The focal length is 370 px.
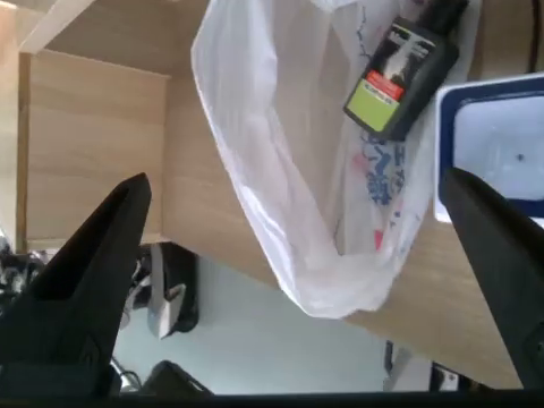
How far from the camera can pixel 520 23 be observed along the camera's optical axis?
295 mm

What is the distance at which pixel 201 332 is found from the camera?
2012 mm

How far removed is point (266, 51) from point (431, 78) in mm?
146

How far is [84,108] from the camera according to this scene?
640 millimetres

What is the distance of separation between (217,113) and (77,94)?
0.44m

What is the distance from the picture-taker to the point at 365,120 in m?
0.36

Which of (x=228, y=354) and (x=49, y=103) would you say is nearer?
(x=49, y=103)

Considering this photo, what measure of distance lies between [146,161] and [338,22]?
47.4 cm

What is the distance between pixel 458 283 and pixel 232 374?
1.68 meters

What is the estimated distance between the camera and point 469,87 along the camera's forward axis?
0.26 metres

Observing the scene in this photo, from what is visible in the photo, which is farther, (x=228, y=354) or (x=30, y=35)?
(x=228, y=354)

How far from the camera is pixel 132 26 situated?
64.6cm

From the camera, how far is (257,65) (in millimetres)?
334

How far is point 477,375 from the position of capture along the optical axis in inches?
12.58

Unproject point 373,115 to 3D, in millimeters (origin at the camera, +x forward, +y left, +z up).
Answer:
(355, -97, 85)

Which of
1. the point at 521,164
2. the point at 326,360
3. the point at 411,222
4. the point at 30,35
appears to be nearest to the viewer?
the point at 521,164

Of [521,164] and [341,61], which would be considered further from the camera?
[341,61]

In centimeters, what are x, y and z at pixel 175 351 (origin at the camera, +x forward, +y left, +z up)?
(220.9, 57.8, -88.5)

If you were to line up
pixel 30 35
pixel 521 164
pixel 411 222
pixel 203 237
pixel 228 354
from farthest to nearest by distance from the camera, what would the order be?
pixel 228 354
pixel 203 237
pixel 30 35
pixel 411 222
pixel 521 164

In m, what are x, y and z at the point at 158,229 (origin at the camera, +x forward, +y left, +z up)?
(0.772, 0.237, -0.053)

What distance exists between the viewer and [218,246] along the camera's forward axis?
0.61m

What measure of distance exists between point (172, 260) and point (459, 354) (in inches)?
68.31

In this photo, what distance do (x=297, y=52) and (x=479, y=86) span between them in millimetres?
192
